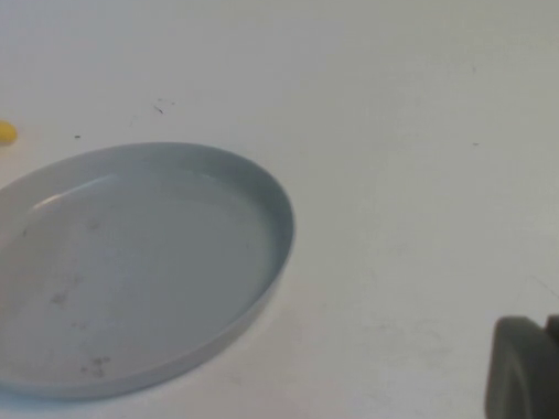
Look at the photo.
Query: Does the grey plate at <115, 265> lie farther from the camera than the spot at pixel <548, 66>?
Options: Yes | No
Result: No
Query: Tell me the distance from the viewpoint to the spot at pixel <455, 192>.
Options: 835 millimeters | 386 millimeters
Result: 386 millimeters
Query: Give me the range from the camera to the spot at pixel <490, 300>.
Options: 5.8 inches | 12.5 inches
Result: 12.5 inches
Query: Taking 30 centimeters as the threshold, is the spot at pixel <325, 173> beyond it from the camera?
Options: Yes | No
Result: Yes
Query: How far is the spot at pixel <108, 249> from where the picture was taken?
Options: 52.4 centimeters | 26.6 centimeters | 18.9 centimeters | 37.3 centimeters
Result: 37.3 centimeters
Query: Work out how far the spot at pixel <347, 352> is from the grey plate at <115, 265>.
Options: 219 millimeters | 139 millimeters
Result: 139 millimeters
